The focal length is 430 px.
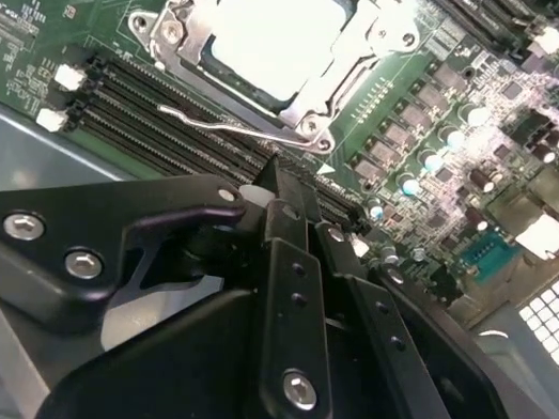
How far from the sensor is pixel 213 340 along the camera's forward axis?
75 mm

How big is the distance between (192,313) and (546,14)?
175mm

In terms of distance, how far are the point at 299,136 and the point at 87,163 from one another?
98 mm

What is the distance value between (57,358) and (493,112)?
19.8cm

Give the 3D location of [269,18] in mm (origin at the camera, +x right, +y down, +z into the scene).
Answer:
(-4, -74, 162)

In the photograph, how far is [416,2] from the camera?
6.68 inches

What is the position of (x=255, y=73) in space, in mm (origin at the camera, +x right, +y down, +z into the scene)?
(-10, -56, 173)

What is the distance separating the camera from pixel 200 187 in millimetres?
111

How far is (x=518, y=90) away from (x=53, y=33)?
201 mm

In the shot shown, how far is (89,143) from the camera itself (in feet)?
0.625

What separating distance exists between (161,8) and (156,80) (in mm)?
29

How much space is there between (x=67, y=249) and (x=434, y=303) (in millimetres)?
96

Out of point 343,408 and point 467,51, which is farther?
point 467,51

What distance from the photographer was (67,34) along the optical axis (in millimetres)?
168

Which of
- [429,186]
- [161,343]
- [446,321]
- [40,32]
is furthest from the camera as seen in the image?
[429,186]

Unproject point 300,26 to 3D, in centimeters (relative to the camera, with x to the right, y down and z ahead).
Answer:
(0.8, -7.2, 16.5)

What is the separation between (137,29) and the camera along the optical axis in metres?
0.168

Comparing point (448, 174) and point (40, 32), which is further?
point (448, 174)

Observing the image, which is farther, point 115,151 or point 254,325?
point 115,151

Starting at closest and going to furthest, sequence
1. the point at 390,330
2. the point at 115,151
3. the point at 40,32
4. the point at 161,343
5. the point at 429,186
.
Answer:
the point at 161,343 < the point at 390,330 < the point at 40,32 < the point at 115,151 < the point at 429,186

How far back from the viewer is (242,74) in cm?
17.3

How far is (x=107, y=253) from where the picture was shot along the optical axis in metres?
0.075

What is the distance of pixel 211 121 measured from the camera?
18.8 centimetres
